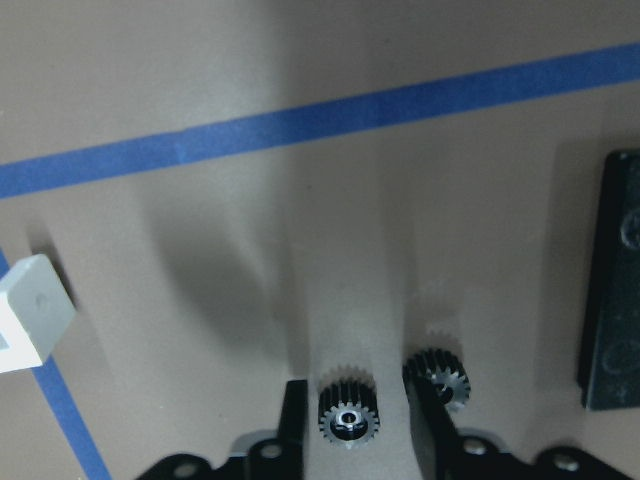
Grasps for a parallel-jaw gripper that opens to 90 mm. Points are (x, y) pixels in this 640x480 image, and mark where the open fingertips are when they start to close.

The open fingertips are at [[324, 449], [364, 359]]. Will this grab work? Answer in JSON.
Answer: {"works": true}

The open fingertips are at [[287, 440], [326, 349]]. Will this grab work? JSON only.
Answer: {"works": false, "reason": "slips"}

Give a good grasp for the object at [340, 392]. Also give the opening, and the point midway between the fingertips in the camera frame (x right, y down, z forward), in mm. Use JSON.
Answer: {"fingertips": [[286, 412], [407, 404]], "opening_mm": 44, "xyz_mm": [9, 60, 167]}

